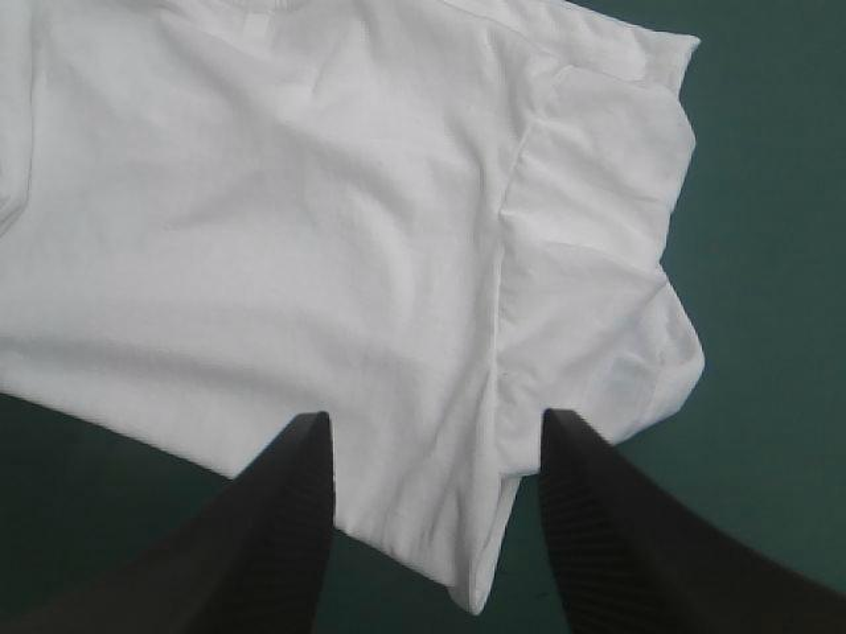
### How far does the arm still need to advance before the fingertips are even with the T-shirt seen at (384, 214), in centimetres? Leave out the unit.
22.7

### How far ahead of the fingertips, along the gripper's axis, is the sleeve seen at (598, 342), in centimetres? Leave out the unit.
17.7

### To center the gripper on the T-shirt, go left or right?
left

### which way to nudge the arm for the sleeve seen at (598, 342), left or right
right

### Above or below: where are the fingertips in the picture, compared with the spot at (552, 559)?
above

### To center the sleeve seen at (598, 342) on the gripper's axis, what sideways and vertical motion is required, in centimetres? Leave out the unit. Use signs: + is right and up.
(8.1, -6.1)

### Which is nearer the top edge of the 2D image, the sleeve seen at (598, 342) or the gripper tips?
the sleeve seen at (598, 342)

